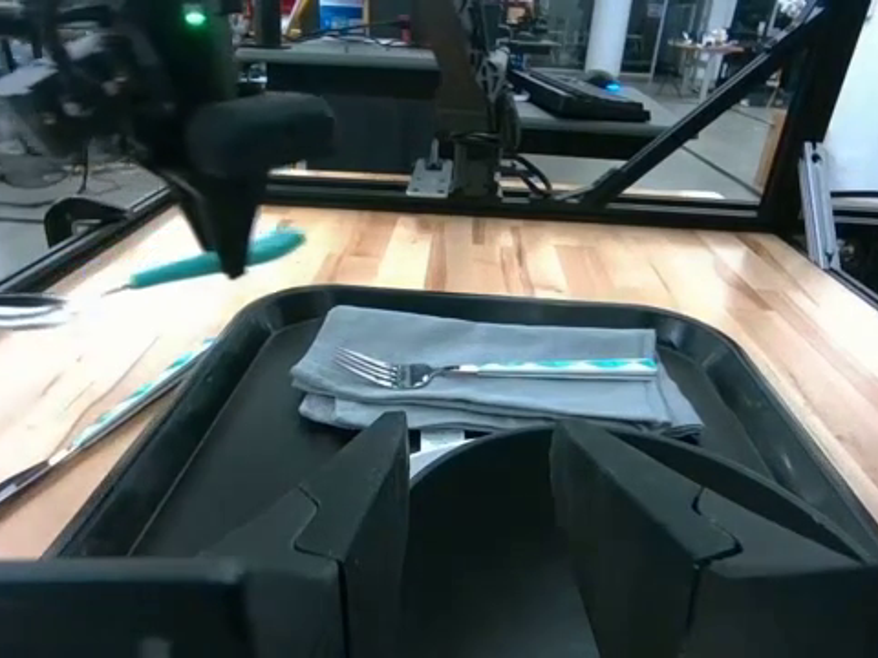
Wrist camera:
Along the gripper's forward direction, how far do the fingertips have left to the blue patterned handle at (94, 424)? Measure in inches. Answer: 8.3 inches
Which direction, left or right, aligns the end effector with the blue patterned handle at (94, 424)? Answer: Left
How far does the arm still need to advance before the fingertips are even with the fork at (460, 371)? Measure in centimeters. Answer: 25.8 centimeters
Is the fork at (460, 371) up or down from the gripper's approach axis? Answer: Down
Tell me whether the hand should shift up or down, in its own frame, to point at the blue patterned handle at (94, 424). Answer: Down
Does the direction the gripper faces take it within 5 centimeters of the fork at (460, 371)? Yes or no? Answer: No
